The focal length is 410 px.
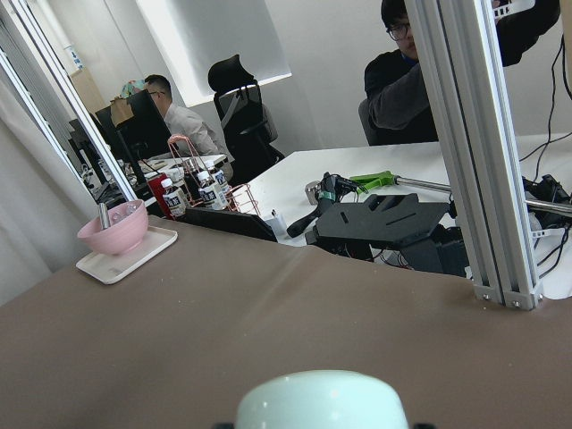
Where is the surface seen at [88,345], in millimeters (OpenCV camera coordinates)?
(-376, 251, 782)

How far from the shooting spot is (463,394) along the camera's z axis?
0.41 meters

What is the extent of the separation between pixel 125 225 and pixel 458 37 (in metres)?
0.96

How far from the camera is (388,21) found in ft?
4.26

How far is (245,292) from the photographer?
729 mm

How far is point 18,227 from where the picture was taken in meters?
1.66

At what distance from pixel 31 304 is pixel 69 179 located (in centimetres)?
79.3

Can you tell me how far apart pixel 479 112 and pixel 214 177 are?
88.1cm

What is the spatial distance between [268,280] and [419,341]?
0.32 m

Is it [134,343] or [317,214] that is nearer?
[134,343]

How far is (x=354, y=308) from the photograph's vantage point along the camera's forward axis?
578mm

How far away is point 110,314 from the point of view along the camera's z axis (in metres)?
0.86

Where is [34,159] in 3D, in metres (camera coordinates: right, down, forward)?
(-1.041, -0.221, 1.699)

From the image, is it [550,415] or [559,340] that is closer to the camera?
[550,415]

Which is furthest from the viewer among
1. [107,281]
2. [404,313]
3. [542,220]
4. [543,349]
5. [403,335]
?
[107,281]

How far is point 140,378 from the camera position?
0.63m

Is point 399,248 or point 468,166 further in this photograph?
point 399,248

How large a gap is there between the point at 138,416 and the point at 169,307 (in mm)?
251

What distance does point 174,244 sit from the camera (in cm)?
107.1

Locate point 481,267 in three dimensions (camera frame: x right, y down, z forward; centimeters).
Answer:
(22.4, 6.3, 47.6)

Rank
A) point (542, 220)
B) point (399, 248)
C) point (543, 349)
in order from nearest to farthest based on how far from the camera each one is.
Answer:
point (543, 349) → point (399, 248) → point (542, 220)

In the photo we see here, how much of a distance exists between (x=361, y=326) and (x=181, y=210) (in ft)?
2.75

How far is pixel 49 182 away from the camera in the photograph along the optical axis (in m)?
1.74
